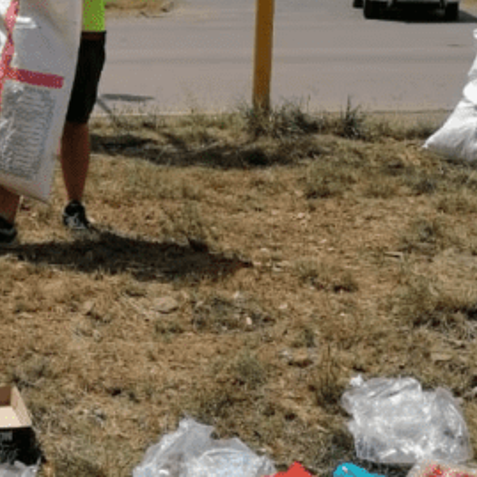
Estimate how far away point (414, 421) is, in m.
3.604
